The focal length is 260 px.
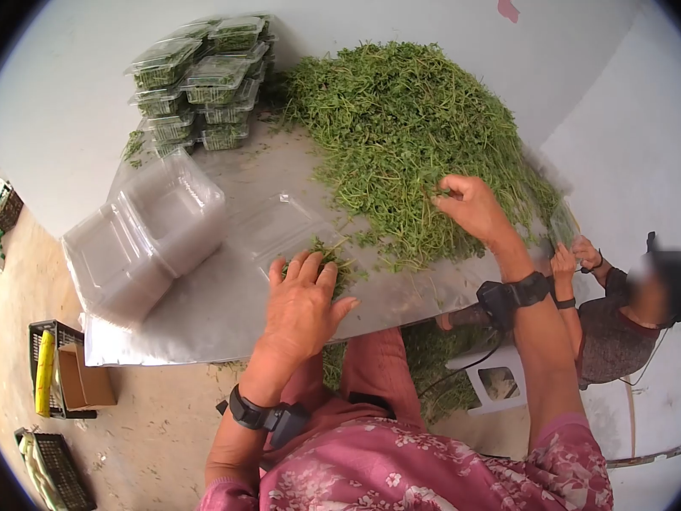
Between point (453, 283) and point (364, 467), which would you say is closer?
point (364, 467)

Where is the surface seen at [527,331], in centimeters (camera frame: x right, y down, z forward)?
(24.5, 9.8, 27.0)

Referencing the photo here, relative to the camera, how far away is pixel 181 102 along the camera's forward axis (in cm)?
35.8

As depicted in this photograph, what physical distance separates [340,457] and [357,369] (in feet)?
0.93

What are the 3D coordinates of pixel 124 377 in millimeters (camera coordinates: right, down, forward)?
(-1090, 592, 858)

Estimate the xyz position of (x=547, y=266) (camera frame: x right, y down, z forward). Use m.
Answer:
(0.584, 0.027, 0.570)

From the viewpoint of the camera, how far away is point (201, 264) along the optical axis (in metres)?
0.38

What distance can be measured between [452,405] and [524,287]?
1120 millimetres

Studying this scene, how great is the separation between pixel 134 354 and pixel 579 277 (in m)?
2.13

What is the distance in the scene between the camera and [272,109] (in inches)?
23.55

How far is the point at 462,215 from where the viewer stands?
296mm

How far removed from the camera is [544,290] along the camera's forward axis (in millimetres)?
250

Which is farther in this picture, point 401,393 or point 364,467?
point 401,393

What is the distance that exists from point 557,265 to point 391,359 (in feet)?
1.75

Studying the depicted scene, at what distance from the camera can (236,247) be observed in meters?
0.40

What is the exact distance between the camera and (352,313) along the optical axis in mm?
397

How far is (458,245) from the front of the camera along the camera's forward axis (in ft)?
1.62

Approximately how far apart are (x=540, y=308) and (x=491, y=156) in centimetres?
56.8

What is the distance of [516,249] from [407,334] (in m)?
0.95

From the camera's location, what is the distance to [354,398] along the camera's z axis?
0.48 m
